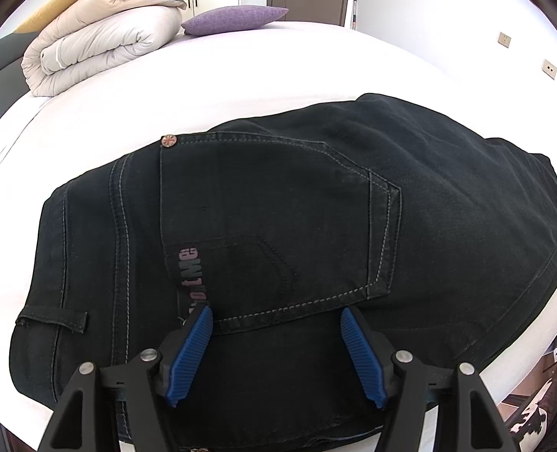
whether the black jeans at (276, 232) is farther from the viewer than point (247, 388)
Return a boolean.
True

Please identify which of point (329, 230) and point (253, 354) is nearest the camera.
Point (253, 354).

Of point (418, 205) and point (249, 332), which lies nearer to the camera?
Point (249, 332).

does the camera sit more than 20 centimeters from point (234, 347)
Return a boolean.
False

